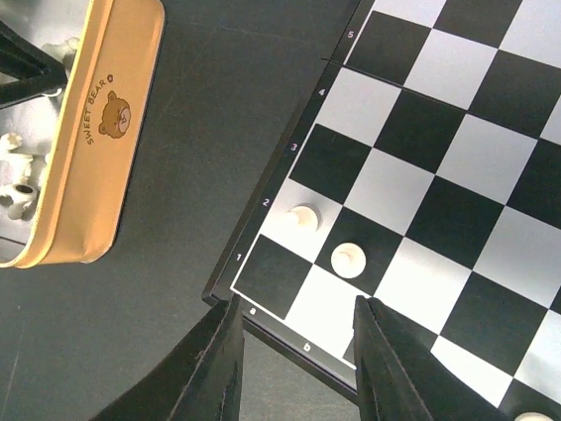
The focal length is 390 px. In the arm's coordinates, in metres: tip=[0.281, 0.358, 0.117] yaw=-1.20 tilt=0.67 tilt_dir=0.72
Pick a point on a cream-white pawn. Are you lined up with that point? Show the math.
Cream-white pawn: pixel (346, 260)
Spot straight below the gripper: (348, 287)
Offset right in the image ≈ 0.001 m
Offset up in the image ≈ 0.013 m
Image right, in the arm's axes = (cos(yaw), sin(yaw)) = (cos(-1.20), sin(-1.20)) = (0.362, -0.932)
Image up, in the arm's axes = (-sin(yaw), cos(yaw)) = (0.932, 0.362)
Move = offset right · image right + offset up · image up = 0.001 · (0.362, -0.932) + 0.013 · (0.932, 0.362) = (0.012, 0.004) m
Target = tip + move = (0.281, 0.358) + (0.012, 0.004) = (0.293, 0.362) m
Distance to move = √(0.012² + 0.004²) = 0.013 m
Lined up (within 0.02 m)? 0.013 < 0.02, so yes
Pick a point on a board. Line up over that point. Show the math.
Board: pixel (445, 148)
Spot straight below the gripper: (348, 287)
Offset right in the image ≈ 0.047 m
Offset up in the image ≈ 0.062 m
Image right, in the arm's axes = (cos(yaw), sin(yaw)) = (cos(-1.20), sin(-1.20)) = (0.362, -0.932)
Image up, in the arm's axes = (-sin(yaw), cos(yaw)) = (0.932, 0.362)
Move = offset right · image right + offset up · image up = 0.047 · (0.362, -0.932) + 0.062 · (0.932, 0.362) = (0.075, -0.021) m
Target = tip + move = (0.281, 0.358) + (0.075, -0.021) = (0.356, 0.337) m
Distance to move = √(0.075² + (-0.021)²) = 0.078 m
Lined up before moving (within 0.02 m)? 0.078 ≥ 0.02, so no
